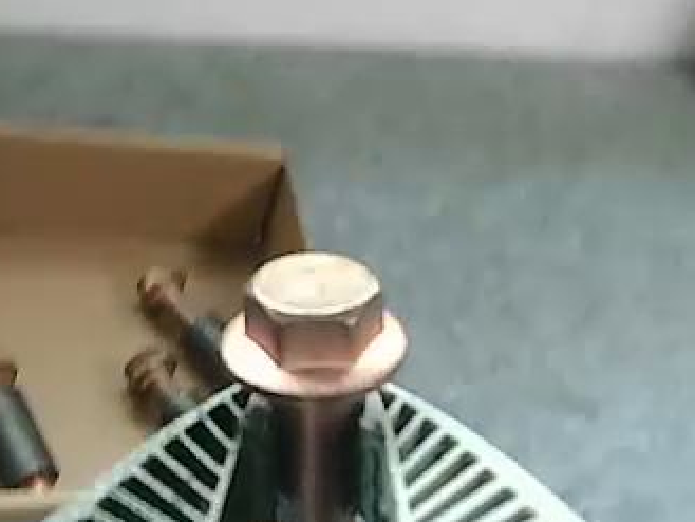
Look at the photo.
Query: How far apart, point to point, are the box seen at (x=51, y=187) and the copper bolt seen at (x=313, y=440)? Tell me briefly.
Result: Just about 27.8 centimetres.
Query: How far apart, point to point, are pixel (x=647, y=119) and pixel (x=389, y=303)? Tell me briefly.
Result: Just about 26.8 centimetres.
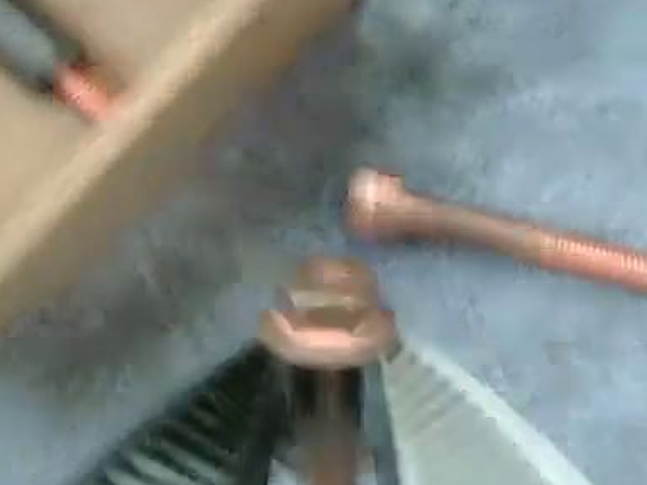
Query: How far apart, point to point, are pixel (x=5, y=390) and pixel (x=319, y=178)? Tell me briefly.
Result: Just about 11.1 centimetres.
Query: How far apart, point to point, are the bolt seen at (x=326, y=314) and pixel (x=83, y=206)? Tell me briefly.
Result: Just about 7.7 centimetres.
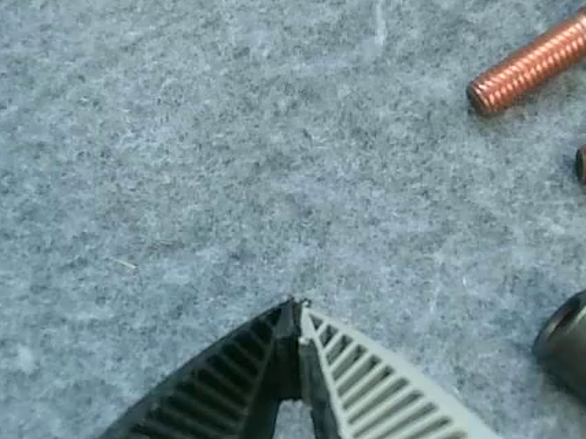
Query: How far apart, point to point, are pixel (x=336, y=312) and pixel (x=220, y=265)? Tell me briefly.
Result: Just about 2.9 centimetres.
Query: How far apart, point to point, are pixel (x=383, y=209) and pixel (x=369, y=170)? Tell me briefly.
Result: Just about 1.0 centimetres.
